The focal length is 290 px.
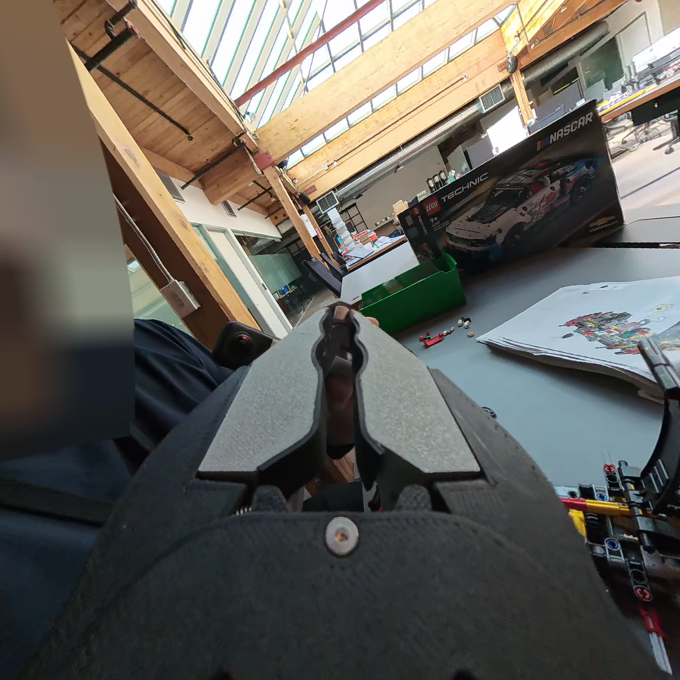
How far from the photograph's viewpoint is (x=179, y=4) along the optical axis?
10.902 feet

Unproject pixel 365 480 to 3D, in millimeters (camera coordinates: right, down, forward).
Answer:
(7, 38, 78)

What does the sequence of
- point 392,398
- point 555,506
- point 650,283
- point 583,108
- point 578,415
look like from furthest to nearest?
point 583,108
point 650,283
point 578,415
point 392,398
point 555,506

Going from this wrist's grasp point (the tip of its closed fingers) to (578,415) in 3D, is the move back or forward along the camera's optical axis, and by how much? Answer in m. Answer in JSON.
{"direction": "forward", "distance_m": 0.140}

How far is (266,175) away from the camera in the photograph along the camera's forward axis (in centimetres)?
495.4

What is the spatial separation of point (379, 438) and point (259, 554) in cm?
3.5

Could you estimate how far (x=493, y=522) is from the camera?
55 millimetres

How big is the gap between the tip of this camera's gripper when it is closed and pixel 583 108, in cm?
78.2

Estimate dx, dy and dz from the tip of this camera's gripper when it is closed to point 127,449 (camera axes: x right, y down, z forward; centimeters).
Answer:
(-20.2, 11.8, 11.9)

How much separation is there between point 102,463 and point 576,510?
37.6 cm

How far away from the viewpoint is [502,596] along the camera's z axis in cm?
4.3

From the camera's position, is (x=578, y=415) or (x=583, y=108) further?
(x=583, y=108)

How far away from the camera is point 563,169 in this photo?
2.069ft

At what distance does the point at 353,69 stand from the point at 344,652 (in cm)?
629.0

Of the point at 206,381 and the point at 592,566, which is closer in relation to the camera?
the point at 592,566

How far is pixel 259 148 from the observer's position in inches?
192.91

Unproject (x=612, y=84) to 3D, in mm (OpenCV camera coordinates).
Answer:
(4596, -4304, 4805)

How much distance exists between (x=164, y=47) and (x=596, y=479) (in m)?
3.946

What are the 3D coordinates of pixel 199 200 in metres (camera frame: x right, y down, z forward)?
(-2.379, -2.355, 4.833)

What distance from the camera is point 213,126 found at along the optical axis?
13.756 feet

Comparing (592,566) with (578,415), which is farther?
(578,415)

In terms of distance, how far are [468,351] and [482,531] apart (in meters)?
0.495

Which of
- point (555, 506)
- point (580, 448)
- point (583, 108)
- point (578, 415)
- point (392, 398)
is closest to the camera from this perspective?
point (555, 506)

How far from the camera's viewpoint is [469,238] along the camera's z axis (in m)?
0.799

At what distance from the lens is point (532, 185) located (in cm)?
67.2

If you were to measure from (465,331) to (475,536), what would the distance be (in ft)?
1.871

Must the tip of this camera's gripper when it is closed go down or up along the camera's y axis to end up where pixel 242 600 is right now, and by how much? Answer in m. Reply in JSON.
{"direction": "down", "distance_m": 0.053}
